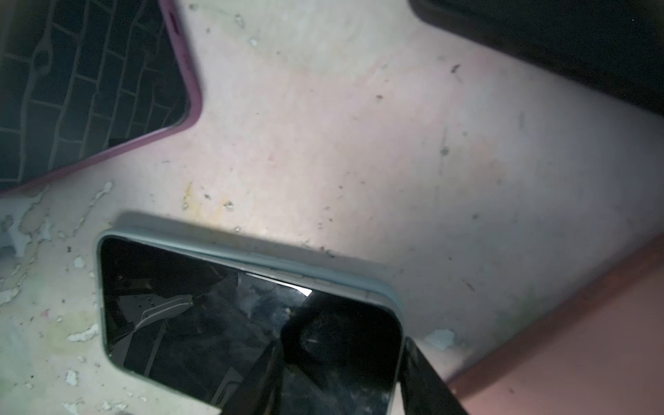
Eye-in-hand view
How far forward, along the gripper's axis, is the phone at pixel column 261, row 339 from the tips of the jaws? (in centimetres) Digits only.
0.8

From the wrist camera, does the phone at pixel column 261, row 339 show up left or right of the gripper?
left

